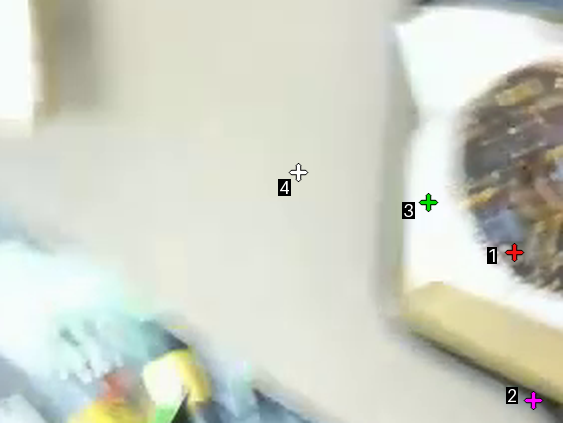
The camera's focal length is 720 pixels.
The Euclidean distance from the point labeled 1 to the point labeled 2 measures 3.0 in.
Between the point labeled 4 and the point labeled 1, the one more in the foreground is the point labeled 1.
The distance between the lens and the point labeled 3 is 11.8 in.
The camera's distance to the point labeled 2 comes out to 11.8 in.
